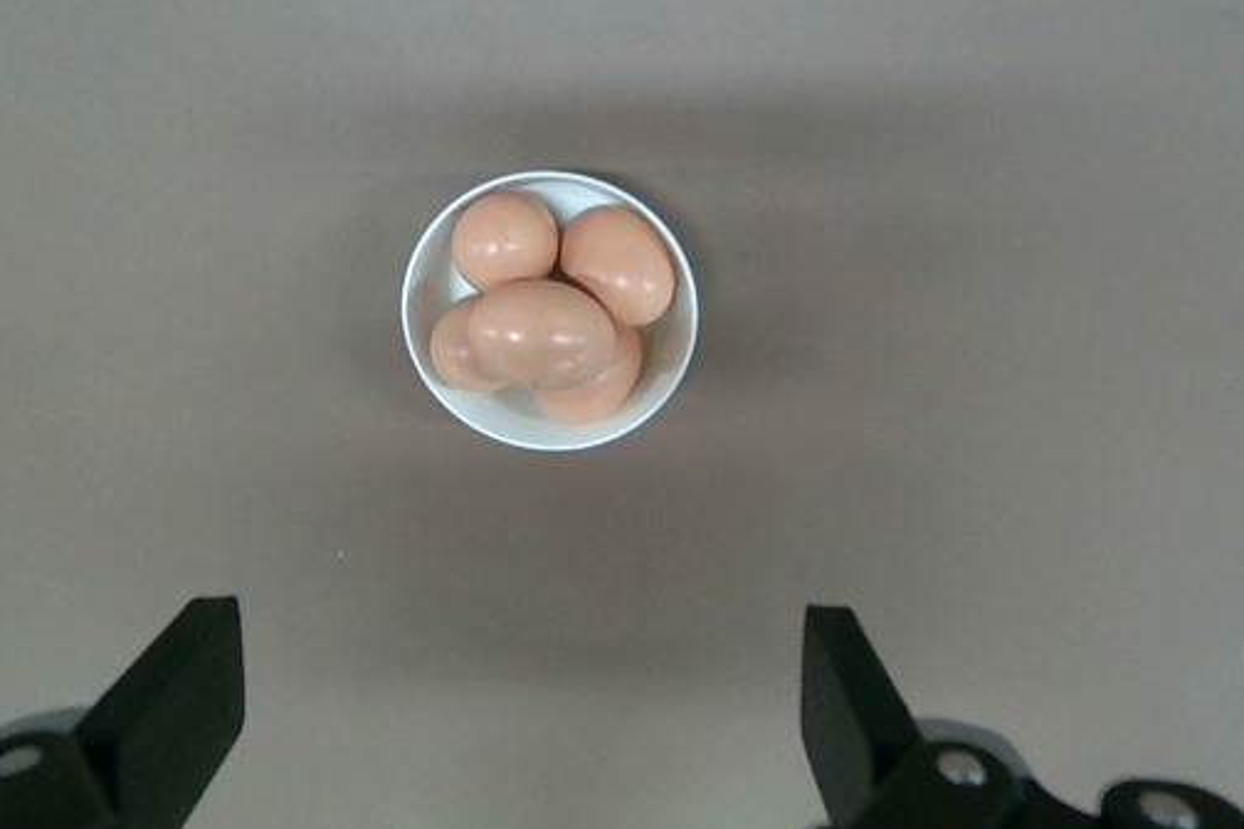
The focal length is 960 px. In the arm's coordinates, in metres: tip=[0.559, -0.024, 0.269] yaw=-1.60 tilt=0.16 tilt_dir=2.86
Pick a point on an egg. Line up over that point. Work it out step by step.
Egg: pixel (534, 331)
Where the gripper would land: (582, 282)
Error right in the picture ~ -0.018 m
Error up in the picture ~ -0.014 m
Picture right, in the arm's axes = (cos(yaw), sin(yaw)) = (cos(-1.60), sin(-1.60)) = (-0.029, -1.000)
Picture up, in the arm's axes = (-sin(yaw), cos(yaw)) = (1.000, -0.029)
Move = error right * picture right + error up * picture up = -0.018 * (-0.029, -1.000) + (-0.014) * (1.000, -0.029) = (-0.013, 0.018) m
Target = tip + move = (0.559, -0.024) + (-0.013, 0.018) = (0.546, -0.006) m
Distance to move = sqrt((-0.013)**2 + 0.018**2) = 0.022 m
Lined up before the move (within 0.02 m)? 0.022 >= 0.02, so no
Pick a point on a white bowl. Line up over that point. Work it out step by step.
White bowl: pixel (507, 418)
Where the gripper would land: (582, 282)
Error right in the picture ~ -0.033 m
Error up in the picture ~ -0.065 m
Picture right, in the arm's axes = (cos(yaw), sin(yaw)) = (cos(-1.60), sin(-1.60)) = (-0.029, -1.000)
Picture up, in the arm's axes = (-sin(yaw), cos(yaw)) = (1.000, -0.029)
Move = error right * picture right + error up * picture up = -0.033 * (-0.029, -1.000) + (-0.065) * (1.000, -0.029) = (-0.064, 0.035) m
Target = tip + move = (0.559, -0.024) + (-0.064, 0.035) = (0.495, 0.011) m
Distance to move = sqrt((-0.064)**2 + 0.035**2) = 0.073 m
Lined up before the move (within 0.02 m)? 0.073 >= 0.02, so no
